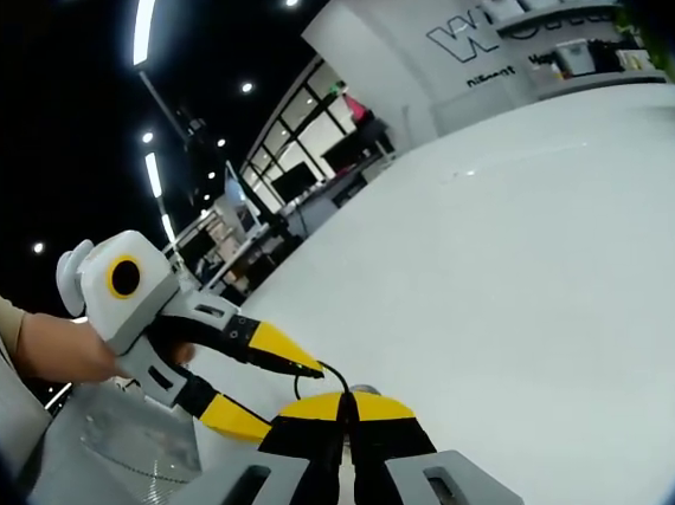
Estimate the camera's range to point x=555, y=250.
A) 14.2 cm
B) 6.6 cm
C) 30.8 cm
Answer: A
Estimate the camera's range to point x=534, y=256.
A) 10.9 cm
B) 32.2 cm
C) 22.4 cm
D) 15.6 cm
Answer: D
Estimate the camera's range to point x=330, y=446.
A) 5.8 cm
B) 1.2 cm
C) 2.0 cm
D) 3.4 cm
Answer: A
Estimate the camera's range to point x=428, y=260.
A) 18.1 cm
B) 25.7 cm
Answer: B
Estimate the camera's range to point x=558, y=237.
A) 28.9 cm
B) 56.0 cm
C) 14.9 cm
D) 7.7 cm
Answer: C
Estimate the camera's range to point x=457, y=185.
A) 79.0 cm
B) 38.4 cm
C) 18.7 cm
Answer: B
